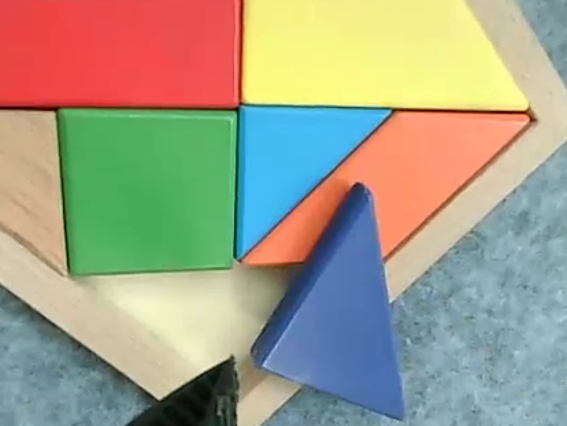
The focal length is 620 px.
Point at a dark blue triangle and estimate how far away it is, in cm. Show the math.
Pixel: (328, 339)
Edge pixels: (272, 317), (388, 300)
Apparent size = √((388 − 272)² + (317 − 300)²) = 117 px
Physical size ≈ 2.8 cm
Distance from the camera = focal length × physical size ÷ apparent size = 620 × 2.8 ÷ 117 = 14.8 cm
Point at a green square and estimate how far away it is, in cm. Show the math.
Pixel: (148, 174)
Edge pixels: (63, 191), (233, 191)
Apparent size = 233 − 63 = 170 px
Physical size ≈ 3.5 cm
Distance from the camera = focal length × physical size ÷ apparent size = 620 × 3.5 ÷ 170 = 12.8 cm
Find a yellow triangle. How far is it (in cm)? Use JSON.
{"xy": [382, 33], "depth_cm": 12.9}
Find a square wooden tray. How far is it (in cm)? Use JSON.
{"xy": [163, 328], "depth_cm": 14.6}
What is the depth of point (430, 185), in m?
0.146
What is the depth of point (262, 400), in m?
0.158
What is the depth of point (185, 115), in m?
0.125
